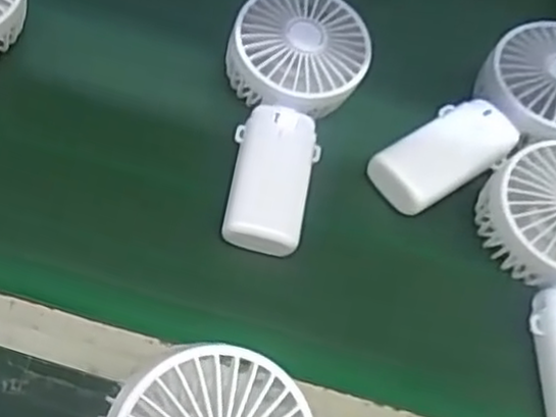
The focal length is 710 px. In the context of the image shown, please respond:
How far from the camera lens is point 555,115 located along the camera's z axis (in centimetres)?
51.8

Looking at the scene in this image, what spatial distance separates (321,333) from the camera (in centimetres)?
45.3

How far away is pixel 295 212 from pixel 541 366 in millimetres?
162

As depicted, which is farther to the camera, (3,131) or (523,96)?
(523,96)

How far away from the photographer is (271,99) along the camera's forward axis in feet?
1.547

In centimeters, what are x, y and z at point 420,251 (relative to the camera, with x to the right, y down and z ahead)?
(8.0, 2.8, 46.7)

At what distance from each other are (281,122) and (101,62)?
0.131m

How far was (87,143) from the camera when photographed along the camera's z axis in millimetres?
460

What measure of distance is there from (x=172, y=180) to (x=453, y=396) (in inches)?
8.28

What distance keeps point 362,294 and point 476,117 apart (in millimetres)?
140

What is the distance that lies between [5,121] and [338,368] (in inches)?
10.24

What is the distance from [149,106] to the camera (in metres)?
0.480

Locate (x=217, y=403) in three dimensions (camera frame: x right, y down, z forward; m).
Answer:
(-0.024, 0.076, 0.276)

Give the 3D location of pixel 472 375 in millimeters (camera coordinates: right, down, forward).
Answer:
(106, 98, 445)

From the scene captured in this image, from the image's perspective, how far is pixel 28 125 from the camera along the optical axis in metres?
0.446

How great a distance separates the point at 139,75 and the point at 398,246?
202mm

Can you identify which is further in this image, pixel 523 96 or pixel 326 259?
pixel 523 96

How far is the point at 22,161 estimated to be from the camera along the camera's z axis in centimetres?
44.2

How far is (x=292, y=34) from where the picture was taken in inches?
19.03

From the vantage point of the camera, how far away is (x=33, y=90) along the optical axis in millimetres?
454
